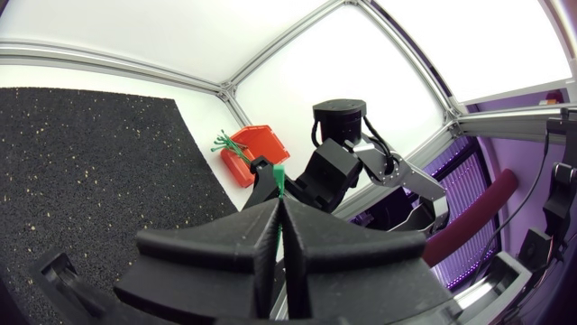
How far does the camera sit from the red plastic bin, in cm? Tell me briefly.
76.1 centimetres, roughly.
